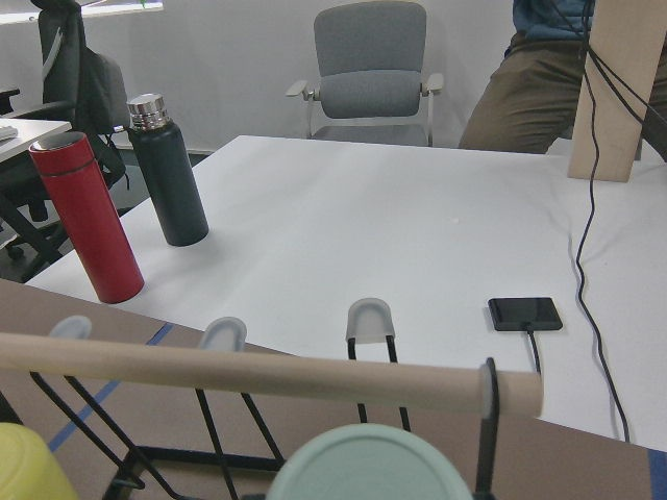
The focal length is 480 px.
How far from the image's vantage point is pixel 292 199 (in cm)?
87.4

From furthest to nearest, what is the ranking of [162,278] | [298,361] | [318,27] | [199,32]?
[199,32] → [318,27] → [162,278] → [298,361]

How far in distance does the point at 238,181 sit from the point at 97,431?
652 millimetres

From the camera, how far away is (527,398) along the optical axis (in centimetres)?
14.6

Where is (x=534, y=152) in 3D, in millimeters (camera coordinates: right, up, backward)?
(435, 216, -1049)

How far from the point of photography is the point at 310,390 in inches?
6.53

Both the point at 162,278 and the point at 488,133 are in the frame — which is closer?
the point at 162,278

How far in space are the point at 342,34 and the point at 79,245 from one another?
63.28 inches

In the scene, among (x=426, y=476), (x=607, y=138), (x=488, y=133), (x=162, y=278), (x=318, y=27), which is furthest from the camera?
(x=318, y=27)

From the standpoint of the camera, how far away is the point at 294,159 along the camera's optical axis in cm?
102.4

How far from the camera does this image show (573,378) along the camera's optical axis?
490 mm

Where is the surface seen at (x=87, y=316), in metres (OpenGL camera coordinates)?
(-0.248, -0.065, -0.486)

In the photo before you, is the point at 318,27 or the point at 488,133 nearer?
the point at 488,133

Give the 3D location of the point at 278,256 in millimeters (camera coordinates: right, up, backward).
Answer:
(-82, -7, -721)

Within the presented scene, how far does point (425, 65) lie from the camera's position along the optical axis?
2097mm

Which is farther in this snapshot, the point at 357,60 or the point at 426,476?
the point at 357,60

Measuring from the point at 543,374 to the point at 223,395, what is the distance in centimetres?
32.5

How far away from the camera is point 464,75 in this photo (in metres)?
2.064

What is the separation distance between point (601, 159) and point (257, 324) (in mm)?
621

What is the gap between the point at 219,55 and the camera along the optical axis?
8.016ft

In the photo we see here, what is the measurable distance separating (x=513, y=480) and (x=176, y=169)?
1.945 feet

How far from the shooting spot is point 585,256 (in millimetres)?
652

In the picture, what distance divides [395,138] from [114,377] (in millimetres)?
1800
